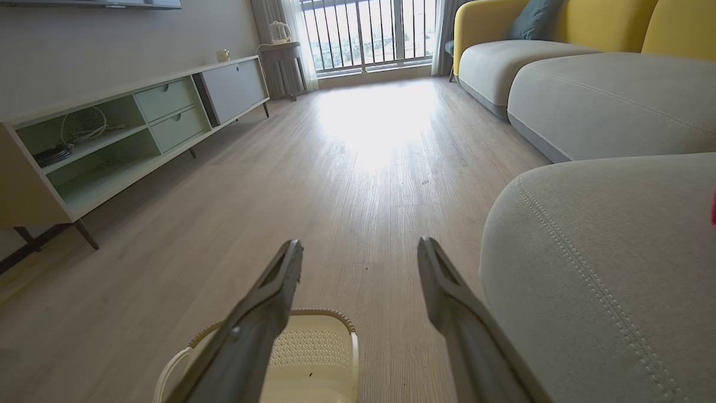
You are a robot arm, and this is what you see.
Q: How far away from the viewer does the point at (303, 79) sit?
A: 10.8 feet
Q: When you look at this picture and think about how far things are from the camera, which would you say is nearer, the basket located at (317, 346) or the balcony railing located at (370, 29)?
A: the basket
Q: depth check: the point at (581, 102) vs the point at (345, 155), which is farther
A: the point at (345, 155)
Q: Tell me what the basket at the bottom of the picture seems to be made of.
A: It seems to be made of plastic.
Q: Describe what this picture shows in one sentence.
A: A low view across a bright living room shows a grey and yellow sofa on the right, a long TV cabinet on the left, a cream basket in front between gripper fingers, and a railing beyond the window at the far end.
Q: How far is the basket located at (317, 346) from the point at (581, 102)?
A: 3.3 feet
